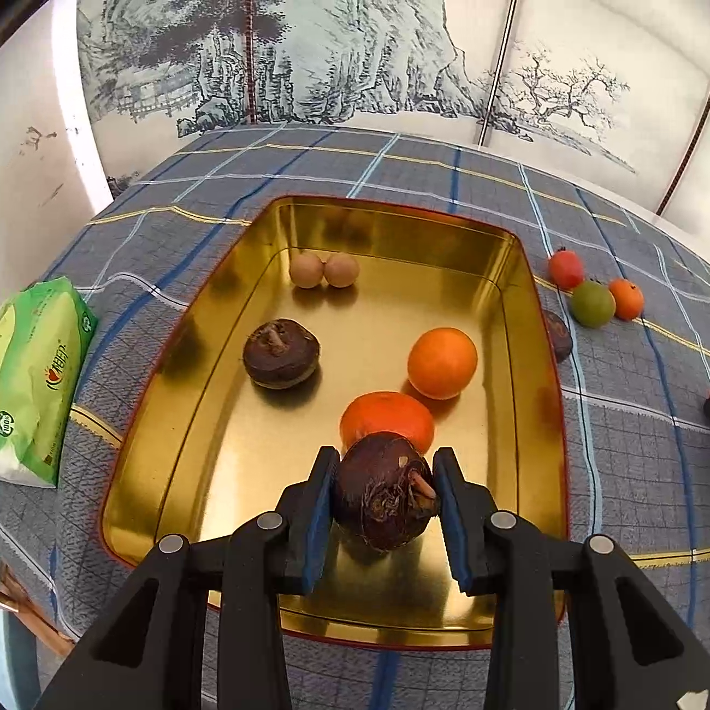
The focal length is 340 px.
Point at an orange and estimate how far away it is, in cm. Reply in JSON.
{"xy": [442, 361], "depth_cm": 16.0}
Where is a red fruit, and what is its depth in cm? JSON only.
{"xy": [563, 267], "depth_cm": 24.4}
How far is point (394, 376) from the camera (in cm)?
19.1
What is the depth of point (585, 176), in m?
0.572
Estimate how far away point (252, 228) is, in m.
0.184
